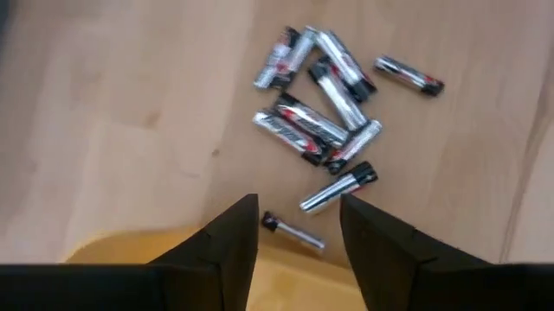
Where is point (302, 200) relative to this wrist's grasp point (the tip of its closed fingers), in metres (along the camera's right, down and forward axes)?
(0.005, 0.008, 0.071)

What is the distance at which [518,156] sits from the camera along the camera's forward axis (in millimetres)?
170

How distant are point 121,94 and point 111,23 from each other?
0.052 metres

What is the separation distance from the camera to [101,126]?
196mm

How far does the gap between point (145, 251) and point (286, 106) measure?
0.442 ft

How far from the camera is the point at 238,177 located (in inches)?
7.32

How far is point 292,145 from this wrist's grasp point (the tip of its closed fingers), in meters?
0.071

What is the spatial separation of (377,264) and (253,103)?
135 mm

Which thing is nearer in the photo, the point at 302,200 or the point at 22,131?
the point at 302,200

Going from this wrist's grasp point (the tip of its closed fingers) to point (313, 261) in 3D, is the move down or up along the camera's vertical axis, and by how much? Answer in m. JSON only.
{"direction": "down", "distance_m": 0.045}

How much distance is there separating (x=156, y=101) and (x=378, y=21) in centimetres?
15.7

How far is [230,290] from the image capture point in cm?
6.4

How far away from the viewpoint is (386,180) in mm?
177

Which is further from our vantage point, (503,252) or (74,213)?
(74,213)

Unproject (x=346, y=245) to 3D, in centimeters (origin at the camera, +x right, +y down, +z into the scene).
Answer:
(2.5, 3.2, 10.4)

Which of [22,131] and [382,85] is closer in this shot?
[382,85]

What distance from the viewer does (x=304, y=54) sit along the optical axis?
0.178 m

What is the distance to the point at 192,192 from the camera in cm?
18.9

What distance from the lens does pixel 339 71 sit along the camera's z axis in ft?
0.567

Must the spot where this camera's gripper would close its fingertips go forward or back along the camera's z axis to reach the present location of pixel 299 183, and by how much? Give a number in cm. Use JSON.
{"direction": "forward", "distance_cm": 7.3}

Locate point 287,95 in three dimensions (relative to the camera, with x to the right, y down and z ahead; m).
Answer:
(0.005, -0.039, 0.176)

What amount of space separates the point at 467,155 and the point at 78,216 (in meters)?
0.263

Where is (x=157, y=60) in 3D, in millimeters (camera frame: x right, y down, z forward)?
(-85, -68, 193)

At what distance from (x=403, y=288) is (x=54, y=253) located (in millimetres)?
233

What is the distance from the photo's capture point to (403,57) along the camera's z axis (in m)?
0.178
